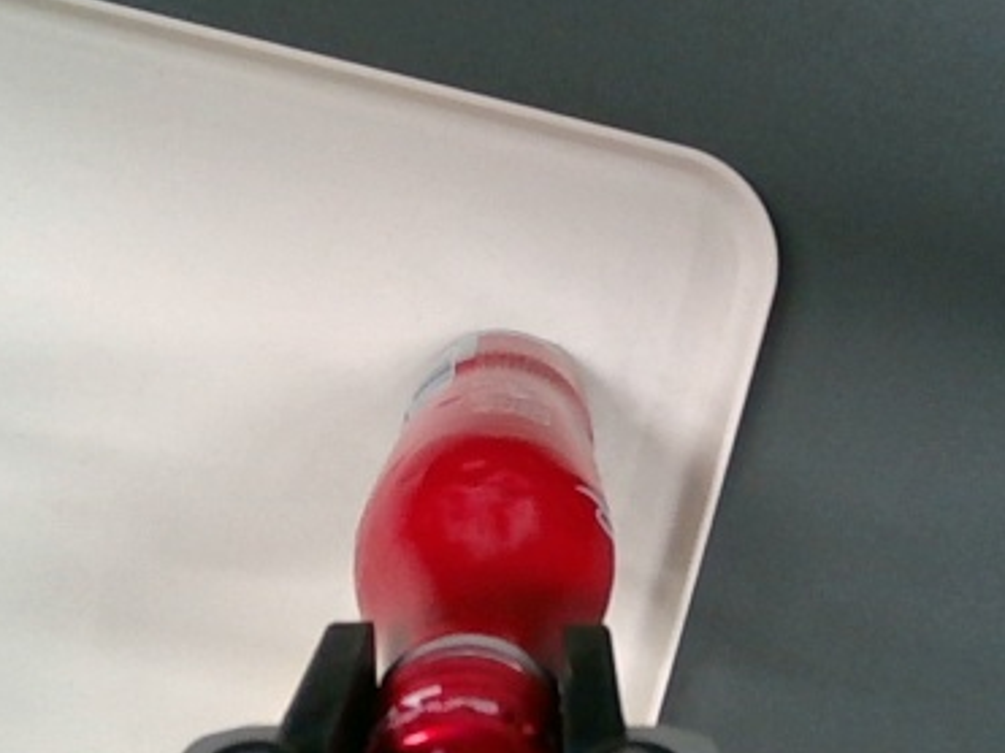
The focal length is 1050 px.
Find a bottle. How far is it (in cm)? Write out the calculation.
Position in the image: (486, 545)
Edge pixels: (364, 613), (602, 613)
Size in pixels = 602 − 364 = 238 px
Physical size ≈ 4.1 cm
Distance = focal length × physical size ÷ size in pixels = 1050 × 4.1 ÷ 238 = 18.1 cm
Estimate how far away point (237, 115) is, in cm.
31.8
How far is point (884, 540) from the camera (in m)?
0.312
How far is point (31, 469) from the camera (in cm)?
32.4
